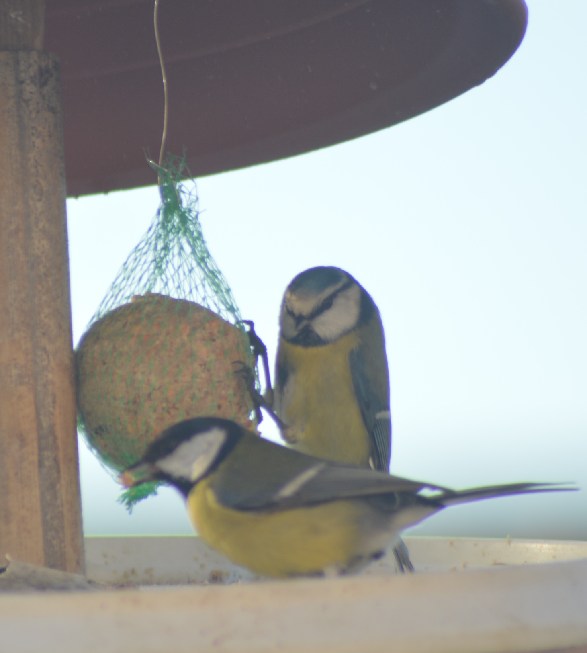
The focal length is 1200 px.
the point at 92,4 depth from viewpoint: 39 cm
distance camera to the point at 24,15: 37 cm
the green mesh net camera range: 37 cm
